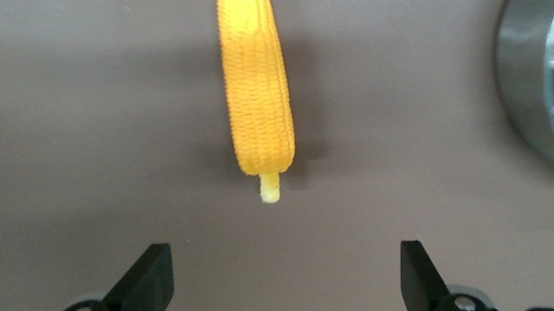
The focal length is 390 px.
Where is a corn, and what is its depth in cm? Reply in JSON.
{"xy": [260, 115], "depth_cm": 29.5}
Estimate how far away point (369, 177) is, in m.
0.341
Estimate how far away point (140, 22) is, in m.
0.312
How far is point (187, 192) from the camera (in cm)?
34.9
